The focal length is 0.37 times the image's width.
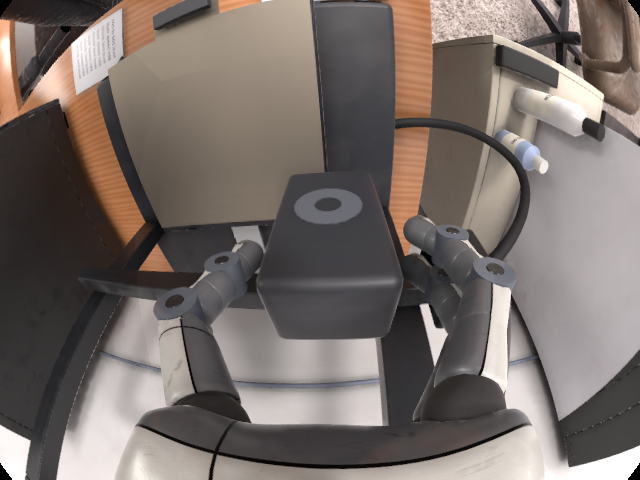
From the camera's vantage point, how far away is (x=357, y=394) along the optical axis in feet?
0.99

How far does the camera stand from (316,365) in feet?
1.14

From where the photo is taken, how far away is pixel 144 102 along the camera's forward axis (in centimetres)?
16.5

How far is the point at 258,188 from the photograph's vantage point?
9.16 inches

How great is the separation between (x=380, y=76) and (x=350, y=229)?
17.4cm

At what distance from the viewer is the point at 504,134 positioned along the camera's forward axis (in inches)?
10.31

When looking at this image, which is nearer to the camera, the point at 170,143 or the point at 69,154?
the point at 170,143

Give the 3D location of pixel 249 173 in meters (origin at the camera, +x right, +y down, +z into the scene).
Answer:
(-0.071, -0.067, 0.222)

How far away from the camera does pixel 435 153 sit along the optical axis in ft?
1.64

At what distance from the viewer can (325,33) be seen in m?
0.16

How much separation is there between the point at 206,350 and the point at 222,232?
0.28 metres

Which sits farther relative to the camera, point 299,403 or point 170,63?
point 299,403

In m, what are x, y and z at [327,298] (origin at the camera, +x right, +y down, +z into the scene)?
(0.003, 0.024, 0.096)

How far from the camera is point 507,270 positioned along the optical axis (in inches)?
2.49

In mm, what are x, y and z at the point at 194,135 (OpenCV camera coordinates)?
(-124, -103, 194)

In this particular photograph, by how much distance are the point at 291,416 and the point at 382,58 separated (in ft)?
1.51

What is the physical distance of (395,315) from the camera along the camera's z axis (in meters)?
0.16

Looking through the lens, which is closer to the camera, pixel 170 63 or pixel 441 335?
pixel 170 63

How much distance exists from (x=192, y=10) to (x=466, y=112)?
43.6 centimetres

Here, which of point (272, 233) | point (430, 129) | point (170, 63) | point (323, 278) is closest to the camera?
point (323, 278)

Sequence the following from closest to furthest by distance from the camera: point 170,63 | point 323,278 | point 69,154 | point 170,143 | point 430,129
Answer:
point 323,278
point 170,63
point 170,143
point 69,154
point 430,129

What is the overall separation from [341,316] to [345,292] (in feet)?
0.06

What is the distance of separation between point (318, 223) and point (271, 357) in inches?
12.91
